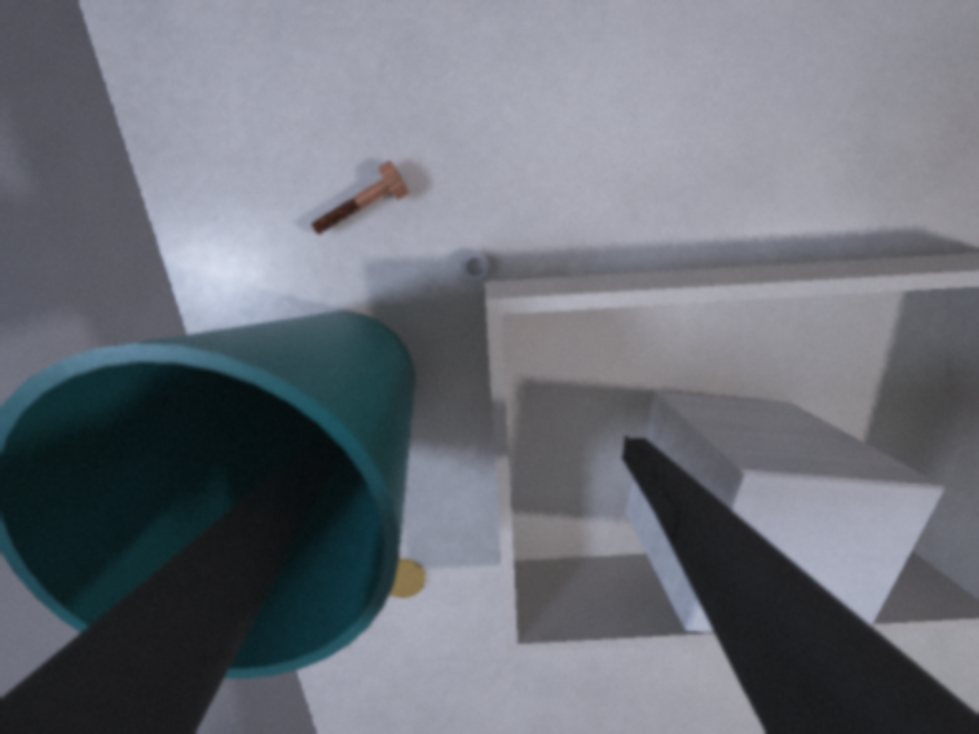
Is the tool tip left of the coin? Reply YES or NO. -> NO
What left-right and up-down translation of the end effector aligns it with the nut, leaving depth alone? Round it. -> 1 centimeter left, 5 centimeters up
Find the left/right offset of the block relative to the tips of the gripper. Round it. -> 9 centimeters right
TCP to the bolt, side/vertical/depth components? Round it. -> 4 centimeters left, 7 centimeters up, 4 centimeters forward
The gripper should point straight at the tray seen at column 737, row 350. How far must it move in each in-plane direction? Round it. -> 10 centimeters right, 2 centimeters up
